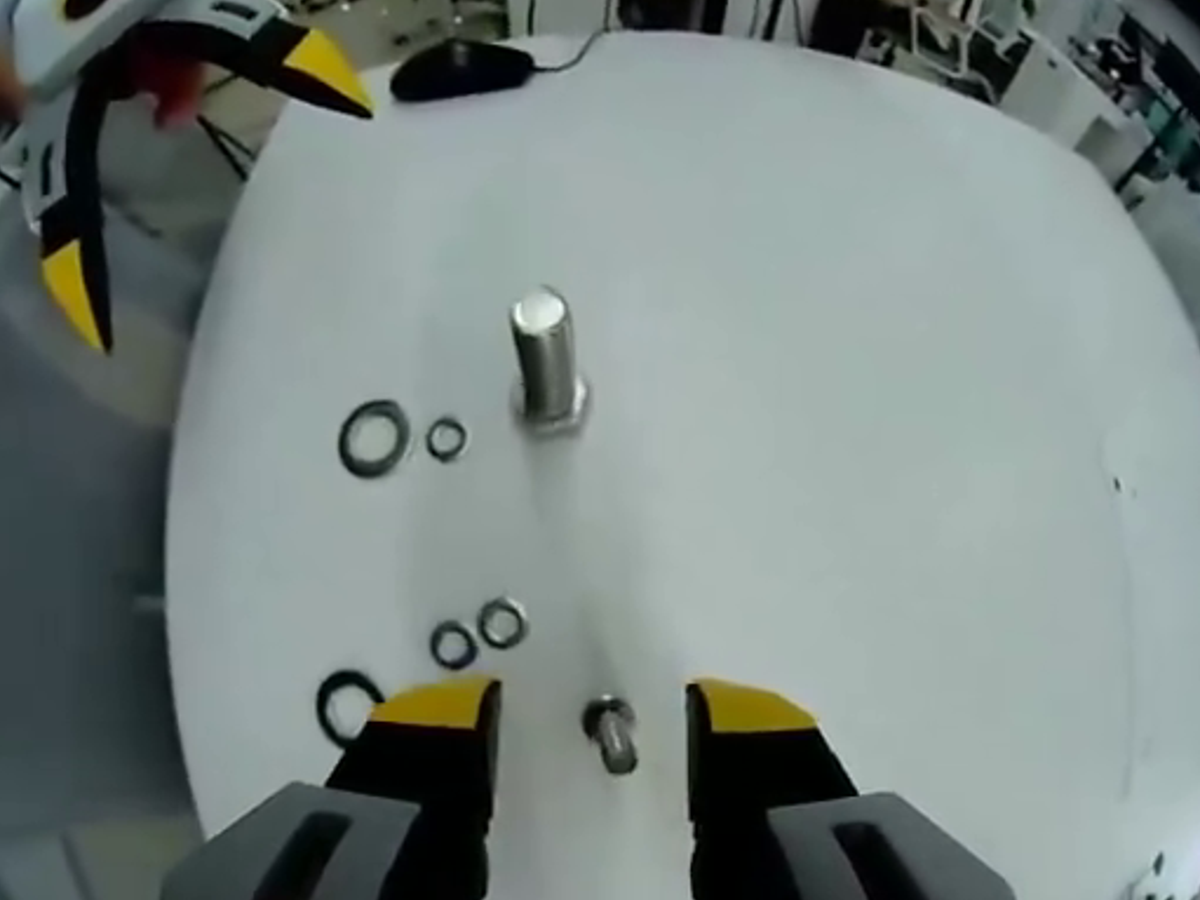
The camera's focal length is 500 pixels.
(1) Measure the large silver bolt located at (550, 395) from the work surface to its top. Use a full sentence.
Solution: In this pose, the height of the large silver bolt located at (550, 395) is 67 millimeters.
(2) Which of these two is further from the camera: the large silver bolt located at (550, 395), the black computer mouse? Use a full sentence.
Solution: Of the large silver bolt located at (550, 395) and the black computer mouse, the one farther from the camera is the black computer mouse.
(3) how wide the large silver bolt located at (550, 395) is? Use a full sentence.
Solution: The breadth of the large silver bolt located at (550, 395) is about 19 millimeters.
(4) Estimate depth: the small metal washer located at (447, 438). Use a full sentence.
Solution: The camera's distance to the small metal washer located at (447, 438) comes out to 205 millimeters.
